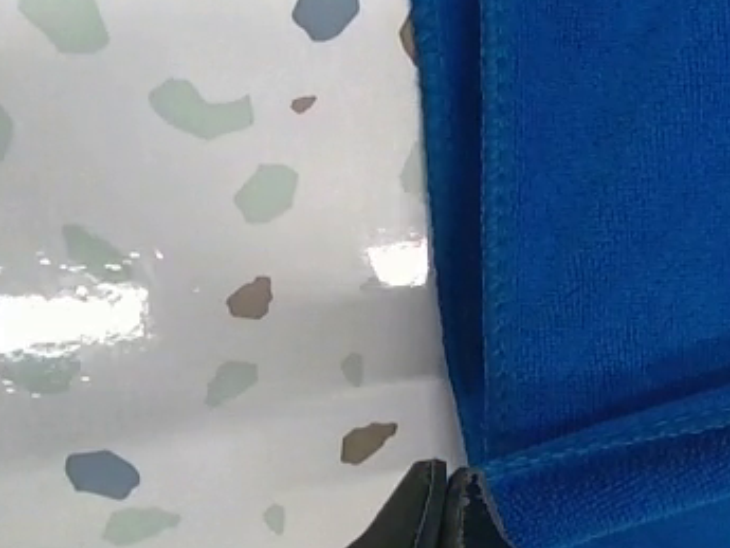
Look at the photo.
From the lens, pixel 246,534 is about 20 cm away.
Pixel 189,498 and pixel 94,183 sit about 7 cm from each other.
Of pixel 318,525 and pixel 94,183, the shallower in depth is pixel 94,183.
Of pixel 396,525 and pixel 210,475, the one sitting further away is pixel 210,475.
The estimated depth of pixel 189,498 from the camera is 20 cm.
